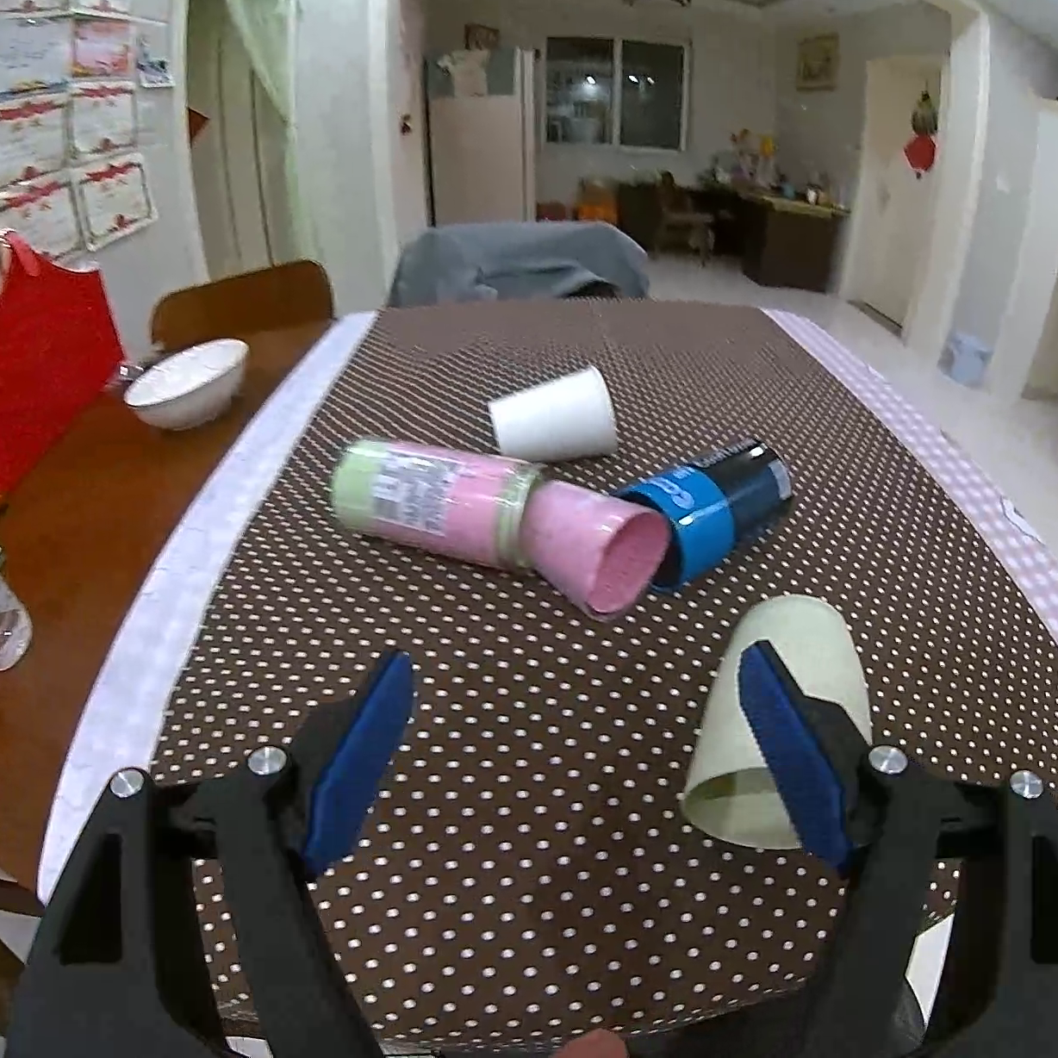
If the white paper cup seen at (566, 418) were picked up and set down at the white bowl seen at (192, 402), which way would it have moved across the image: left or right?
Left

Compared with 0.03 m, is the white paper cup wider? (yes/no)
Yes

